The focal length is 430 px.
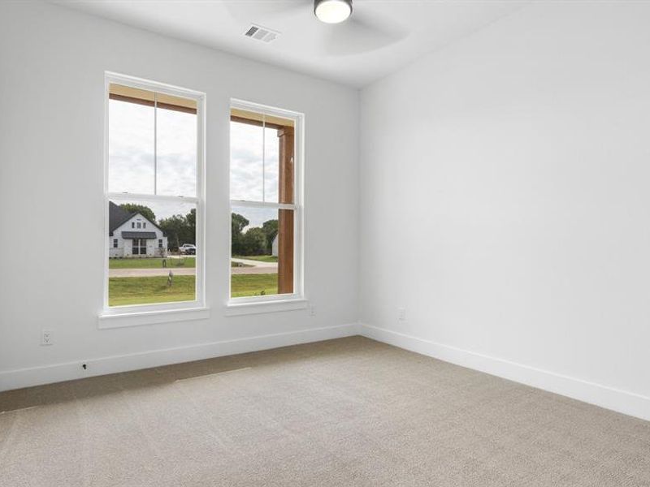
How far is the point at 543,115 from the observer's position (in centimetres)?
327

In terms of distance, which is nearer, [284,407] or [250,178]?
[284,407]

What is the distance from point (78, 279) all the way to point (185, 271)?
2.93ft

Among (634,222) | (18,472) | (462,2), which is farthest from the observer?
(462,2)

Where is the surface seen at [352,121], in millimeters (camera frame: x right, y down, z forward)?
(326, -1454, 5092)

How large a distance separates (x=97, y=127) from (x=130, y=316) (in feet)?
5.23

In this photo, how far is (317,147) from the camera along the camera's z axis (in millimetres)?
4817

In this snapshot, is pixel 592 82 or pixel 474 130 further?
pixel 474 130

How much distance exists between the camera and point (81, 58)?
346 centimetres

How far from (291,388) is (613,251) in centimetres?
245

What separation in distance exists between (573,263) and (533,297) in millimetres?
412

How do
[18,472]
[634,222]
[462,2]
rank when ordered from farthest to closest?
[462,2] > [634,222] > [18,472]

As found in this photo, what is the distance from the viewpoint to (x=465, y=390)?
317cm

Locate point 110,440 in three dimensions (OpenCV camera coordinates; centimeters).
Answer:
(-118, 109, 237)

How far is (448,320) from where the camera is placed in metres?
4.02

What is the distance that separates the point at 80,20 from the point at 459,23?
3113mm

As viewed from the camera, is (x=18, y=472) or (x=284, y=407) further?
(x=284, y=407)

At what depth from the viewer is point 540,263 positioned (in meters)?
3.28

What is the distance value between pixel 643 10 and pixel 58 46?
13.6ft

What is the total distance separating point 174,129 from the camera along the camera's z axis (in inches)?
157

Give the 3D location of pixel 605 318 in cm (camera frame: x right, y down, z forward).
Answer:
(190, 51, 288)

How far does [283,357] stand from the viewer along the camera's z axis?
4.09 meters

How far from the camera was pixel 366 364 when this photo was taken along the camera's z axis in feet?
12.7
